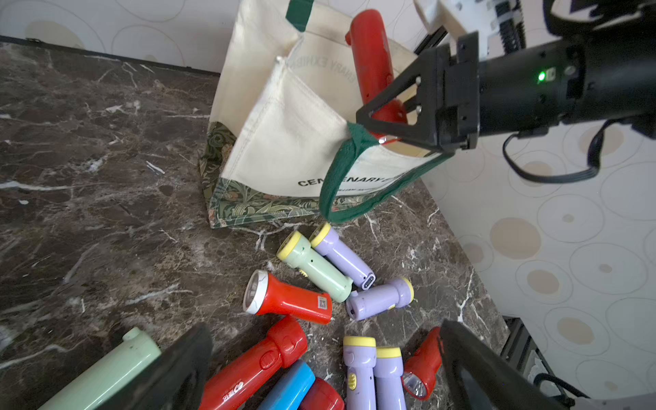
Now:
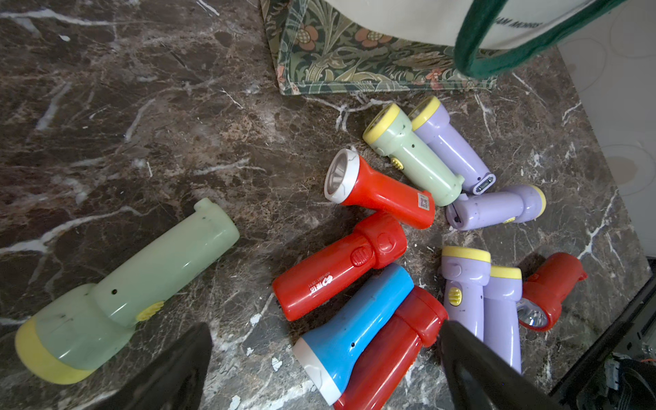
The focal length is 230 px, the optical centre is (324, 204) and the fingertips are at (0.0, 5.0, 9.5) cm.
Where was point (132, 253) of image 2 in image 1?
[52, 393]
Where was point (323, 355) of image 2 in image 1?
out of view
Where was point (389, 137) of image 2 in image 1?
[294, 255]
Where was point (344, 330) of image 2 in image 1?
out of view
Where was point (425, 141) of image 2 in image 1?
[322, 254]
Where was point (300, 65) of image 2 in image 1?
[227, 206]
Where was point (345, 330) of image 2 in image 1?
out of view
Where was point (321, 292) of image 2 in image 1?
[233, 400]
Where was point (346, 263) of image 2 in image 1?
[256, 368]
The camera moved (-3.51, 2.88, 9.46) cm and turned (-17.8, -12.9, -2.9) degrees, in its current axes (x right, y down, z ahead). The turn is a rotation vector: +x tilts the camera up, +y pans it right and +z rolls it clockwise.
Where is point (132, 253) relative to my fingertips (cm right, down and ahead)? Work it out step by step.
In image 1: (52, 393)
Lens distortion: small, but non-square pixels can throw off triangulation
Depth by eye ≈ 17.5 cm
Right of the camera ≈ -14.7 cm
Down from the camera ≈ 3.5 cm
From the fingertips = (right, down, depth) − fingertips = (-14.7, 3.5, 17.5) − (0.0, 5.0, 9.5) = (-14.7, -1.5, 8.0) cm
Would the fingertips close on that exact spot? no
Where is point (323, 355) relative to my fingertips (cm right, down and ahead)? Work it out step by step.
In image 1: out of view, so can't triangulate
Depth by eye ≈ 16.6 cm
Right of the camera ≈ -0.1 cm
Down from the camera ≈ 10.2 cm
From the fingertips = (right, down, depth) − fingertips = (-0.1, 10.2, 16.6) − (0.0, 5.0, 9.5) = (-0.1, 5.2, 7.1) cm
Would the fingertips close on that exact spot? no
